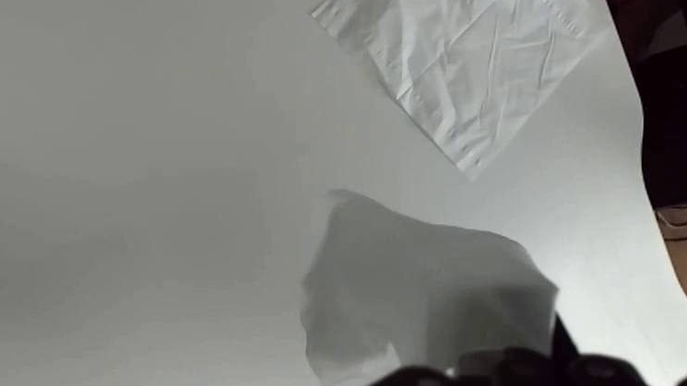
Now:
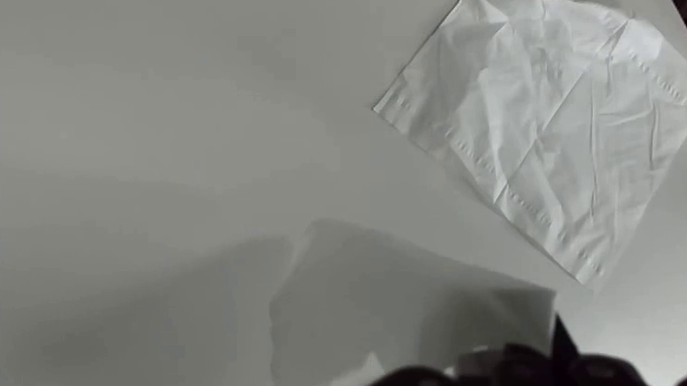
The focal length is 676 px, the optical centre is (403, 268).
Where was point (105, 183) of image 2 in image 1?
[102, 49]
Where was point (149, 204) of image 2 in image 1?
[132, 68]
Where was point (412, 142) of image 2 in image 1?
[339, 44]
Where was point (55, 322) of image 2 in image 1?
[60, 143]
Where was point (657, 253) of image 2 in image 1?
[530, 156]
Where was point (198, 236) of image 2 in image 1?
[166, 96]
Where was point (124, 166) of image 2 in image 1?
[117, 37]
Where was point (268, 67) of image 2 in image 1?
out of view
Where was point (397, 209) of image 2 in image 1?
[320, 95]
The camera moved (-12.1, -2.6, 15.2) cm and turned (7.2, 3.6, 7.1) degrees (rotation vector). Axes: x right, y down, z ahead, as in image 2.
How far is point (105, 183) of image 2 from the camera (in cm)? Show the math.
Same point in image 1: (102, 49)
Lens distortion: small
Without the rotation = (102, 49) rotated by (-7.2, -3.6, -7.1) degrees = (39, 175)
Shift in x = 39 - 105 = -66 px
Pixels from centre = 39 - 403 = -364 px
Depth = (focal length * move right - pixels from centre * move ahead) / shift = (676 * (-12.1) - (-364) * 15.2) / (-66) = (-8179.6 - (-5532.8)) / (-66) = -2646.8 / (-66) = 40.1 cm
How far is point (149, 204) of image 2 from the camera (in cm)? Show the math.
Same point in image 1: (132, 68)
Lens distortion: small
Without the rotation = (132, 68) rotated by (-7.2, -3.6, -7.1) degrees = (71, 190)
Shift in x = 71 - 149 = -78 px
Pixels from centre = 71 - 403 = -332 px
Depth = (focal length * move right - pixels from centre * move ahead) / shift = (676 * (-12.1) - (-332) * 15.2) / (-78) = (-8179.6 - (-5046.4)) / (-78) = -3133.2 / (-78) = 40.2 cm
